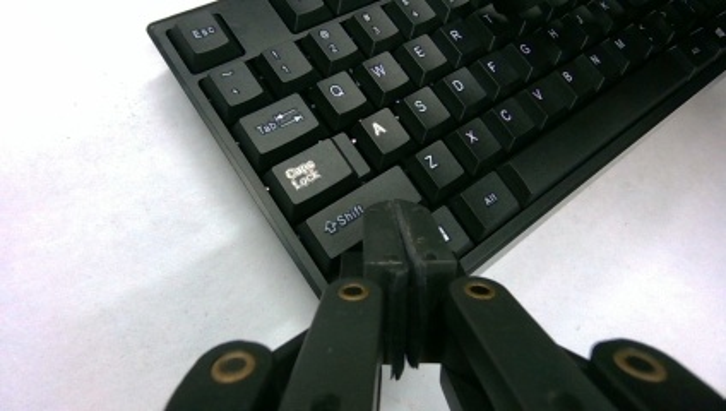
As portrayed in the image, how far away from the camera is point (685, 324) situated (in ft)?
0.478

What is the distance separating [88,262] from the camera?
0.112 m

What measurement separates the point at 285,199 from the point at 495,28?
111 millimetres

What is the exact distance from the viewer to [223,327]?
0.114 metres

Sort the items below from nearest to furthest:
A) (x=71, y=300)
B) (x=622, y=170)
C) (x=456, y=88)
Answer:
(x=71, y=300), (x=456, y=88), (x=622, y=170)

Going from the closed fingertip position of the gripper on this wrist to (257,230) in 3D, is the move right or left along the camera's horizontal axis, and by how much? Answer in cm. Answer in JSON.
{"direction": "left", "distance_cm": 4.6}

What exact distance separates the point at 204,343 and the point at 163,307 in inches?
0.66

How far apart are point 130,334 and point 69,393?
0.019m

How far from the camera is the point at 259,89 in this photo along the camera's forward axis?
0.120 m

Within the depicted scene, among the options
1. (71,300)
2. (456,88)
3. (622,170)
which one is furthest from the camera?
(622,170)

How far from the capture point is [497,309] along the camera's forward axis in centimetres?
6.3

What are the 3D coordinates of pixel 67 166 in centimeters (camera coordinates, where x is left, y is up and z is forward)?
(9.7, 1.3, 12.1)

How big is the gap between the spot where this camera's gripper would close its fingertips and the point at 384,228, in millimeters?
27

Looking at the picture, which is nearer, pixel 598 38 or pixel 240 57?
pixel 240 57

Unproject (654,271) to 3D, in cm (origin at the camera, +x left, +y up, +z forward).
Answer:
(-12.0, -2.7, 15.1)

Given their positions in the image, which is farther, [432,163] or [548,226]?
[548,226]

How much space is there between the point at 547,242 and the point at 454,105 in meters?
0.065

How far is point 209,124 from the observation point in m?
0.117

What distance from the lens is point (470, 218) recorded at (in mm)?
123

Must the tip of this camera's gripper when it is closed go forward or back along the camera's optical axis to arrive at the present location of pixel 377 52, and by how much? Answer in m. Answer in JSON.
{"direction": "forward", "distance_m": 0.024}

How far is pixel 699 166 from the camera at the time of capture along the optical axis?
176mm

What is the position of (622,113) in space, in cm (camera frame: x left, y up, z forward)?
(-10.8, 3.8, 15.3)

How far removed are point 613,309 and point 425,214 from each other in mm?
103

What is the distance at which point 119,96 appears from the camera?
0.434ft

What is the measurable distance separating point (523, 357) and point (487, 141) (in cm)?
9.4

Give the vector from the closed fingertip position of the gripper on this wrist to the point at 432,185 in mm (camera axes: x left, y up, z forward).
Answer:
(-13, 14, 10)
